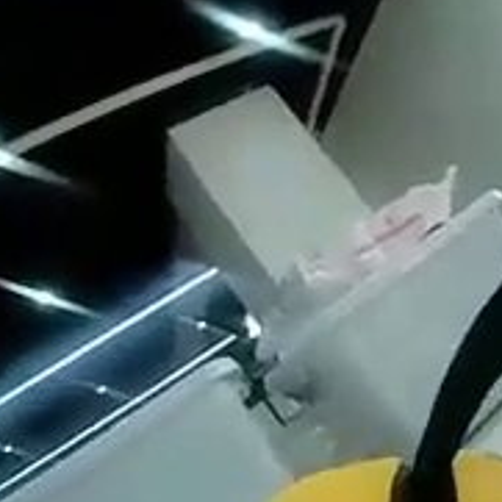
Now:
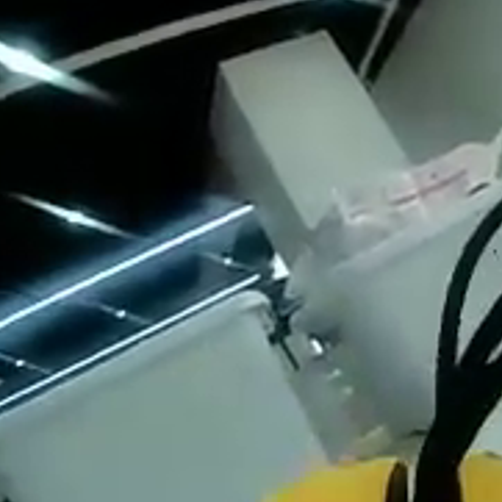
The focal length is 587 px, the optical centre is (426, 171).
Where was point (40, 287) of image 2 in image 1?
[18, 370]
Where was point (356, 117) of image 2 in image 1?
[308, 170]
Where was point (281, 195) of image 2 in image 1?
[245, 254]
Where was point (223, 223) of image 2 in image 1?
[191, 287]
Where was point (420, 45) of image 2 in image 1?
[362, 92]
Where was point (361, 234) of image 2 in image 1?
[324, 289]
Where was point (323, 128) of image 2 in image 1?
[278, 184]
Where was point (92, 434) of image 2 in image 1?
out of view
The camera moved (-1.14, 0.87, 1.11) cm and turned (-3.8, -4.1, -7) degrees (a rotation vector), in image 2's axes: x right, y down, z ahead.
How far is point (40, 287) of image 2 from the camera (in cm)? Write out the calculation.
In image 1: (18, 370)
Lens distortion: too large to triangulate
Depth ≈ 393.2 cm
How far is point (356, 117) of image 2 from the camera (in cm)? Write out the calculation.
In image 1: (308, 170)
Lens distortion: small
Corrected for the turn = (308, 170) rotated by (3.8, 4.1, 7) degrees = (354, 120)
Shift in y = 120 - 117 = 3 px, too small to triangulate
Depth ≈ 327.0 cm
